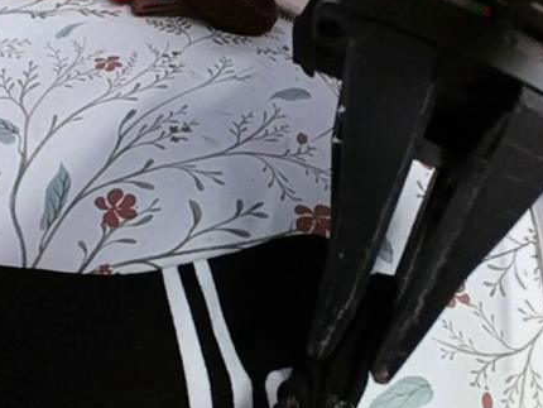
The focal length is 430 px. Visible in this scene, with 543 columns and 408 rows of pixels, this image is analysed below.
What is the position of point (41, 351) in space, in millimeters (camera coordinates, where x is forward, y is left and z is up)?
(95, 59, -37)

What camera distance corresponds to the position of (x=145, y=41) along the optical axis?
0.693ft

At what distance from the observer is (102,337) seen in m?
0.103

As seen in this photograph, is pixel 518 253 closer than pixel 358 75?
No

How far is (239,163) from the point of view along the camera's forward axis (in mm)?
172

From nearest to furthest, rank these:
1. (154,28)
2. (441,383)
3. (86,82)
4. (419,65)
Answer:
(419,65), (441,383), (86,82), (154,28)

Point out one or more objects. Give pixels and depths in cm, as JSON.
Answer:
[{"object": "socks", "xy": [38, 385], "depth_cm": 8.9}]

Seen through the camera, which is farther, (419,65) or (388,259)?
(388,259)

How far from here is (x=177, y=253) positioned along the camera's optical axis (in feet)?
0.446

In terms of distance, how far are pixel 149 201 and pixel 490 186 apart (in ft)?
0.355

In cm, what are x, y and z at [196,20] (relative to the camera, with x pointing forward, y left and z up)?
(24.2, 4.7, 11.0)

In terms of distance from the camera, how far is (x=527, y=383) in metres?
0.140

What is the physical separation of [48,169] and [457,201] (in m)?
0.131

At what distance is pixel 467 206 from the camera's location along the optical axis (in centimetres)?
8.7

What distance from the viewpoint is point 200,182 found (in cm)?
15.9

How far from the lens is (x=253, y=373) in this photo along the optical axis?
10.9 cm

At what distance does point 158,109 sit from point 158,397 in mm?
121

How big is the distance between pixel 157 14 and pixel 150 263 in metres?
0.168
